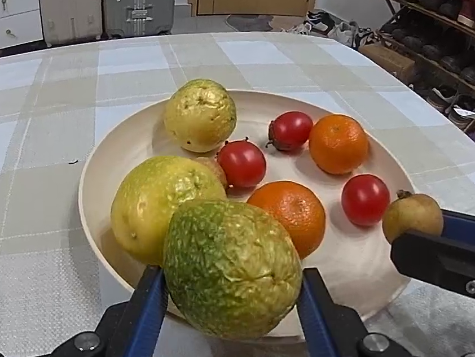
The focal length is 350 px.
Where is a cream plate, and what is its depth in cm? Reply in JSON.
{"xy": [354, 265], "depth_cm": 18.0}
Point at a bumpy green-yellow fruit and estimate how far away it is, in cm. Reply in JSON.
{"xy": [232, 268], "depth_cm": 10.0}
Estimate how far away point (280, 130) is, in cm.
23.9
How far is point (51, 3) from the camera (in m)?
1.28
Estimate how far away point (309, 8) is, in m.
2.32
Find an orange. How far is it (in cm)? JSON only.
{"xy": [289, 201], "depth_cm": 15.9}
